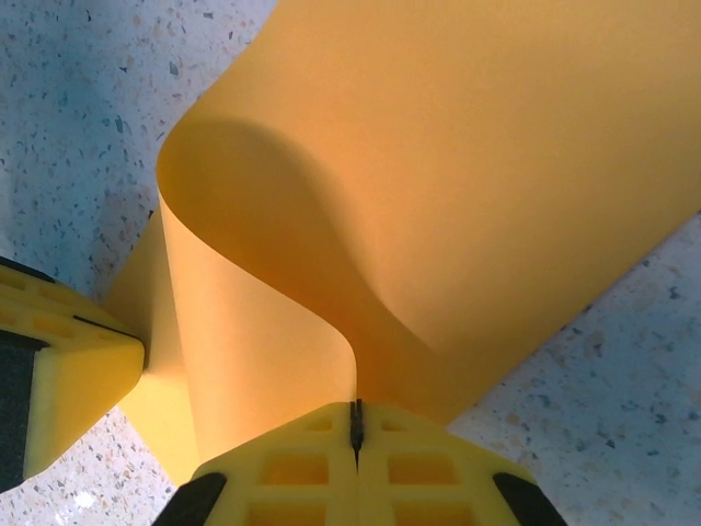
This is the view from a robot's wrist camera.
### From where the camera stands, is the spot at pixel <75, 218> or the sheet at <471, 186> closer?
sheet at <471, 186>

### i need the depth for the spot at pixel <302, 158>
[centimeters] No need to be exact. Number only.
10

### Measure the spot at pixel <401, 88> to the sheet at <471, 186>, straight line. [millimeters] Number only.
26

